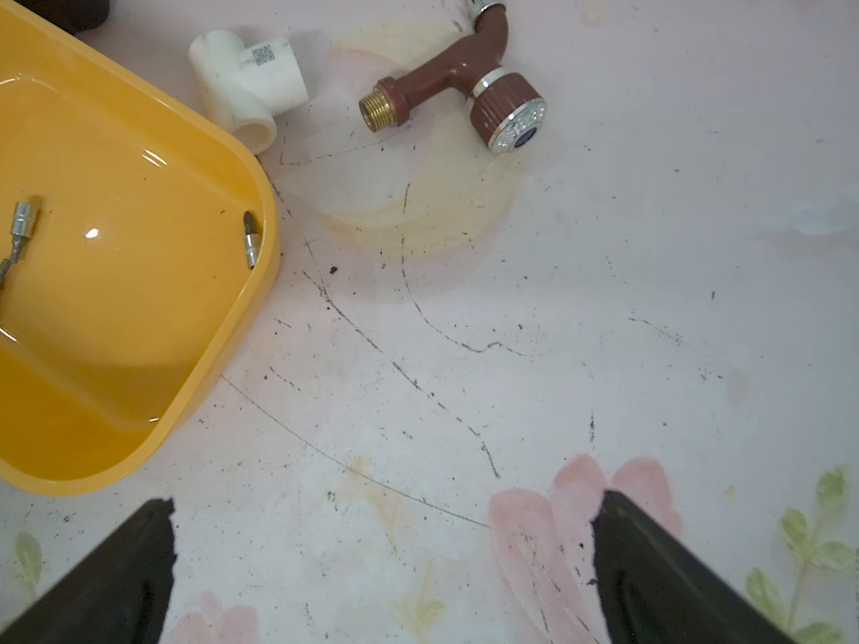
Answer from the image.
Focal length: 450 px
From where the picture was taken, the brown tap is about 26.5 cm away.
The white pipe tee is located 22.6 cm from the end effector's fingertips.
In this image, the brown tap sits on the gripper's right.
